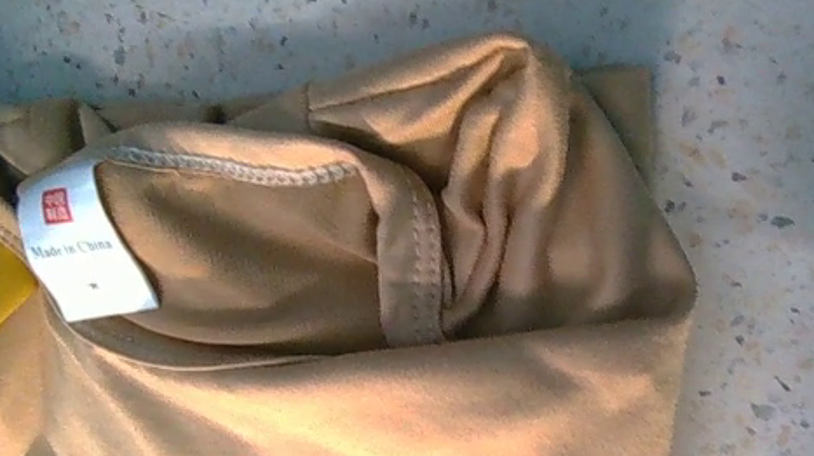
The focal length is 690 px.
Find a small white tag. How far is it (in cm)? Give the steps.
Location: (77, 254)
Endpoints: (45, 177), (109, 316)
Span in pixels = sqrt((109 - 45)^2 + (316 - 177)^2) = 153 px
Physical span: about 3.4 cm
Depth = focal length * physical span / span in pixels = 690 * 3.4 / 153 = 15.3 cm
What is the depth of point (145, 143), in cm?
14.9
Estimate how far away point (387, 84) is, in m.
0.128
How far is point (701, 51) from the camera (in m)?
0.126
